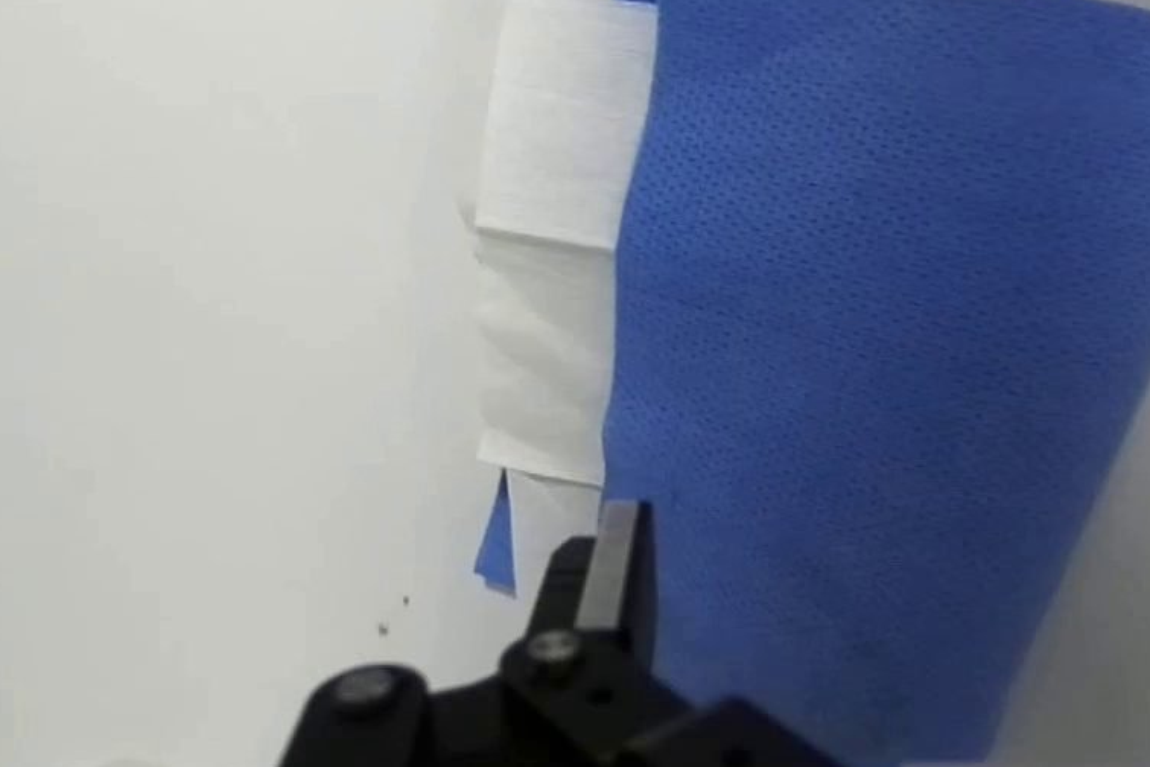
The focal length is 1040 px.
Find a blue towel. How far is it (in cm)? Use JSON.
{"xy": [943, 155], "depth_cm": 27.8}
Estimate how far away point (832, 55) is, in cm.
28.4
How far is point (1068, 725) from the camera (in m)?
0.35
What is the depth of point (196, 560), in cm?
43.4
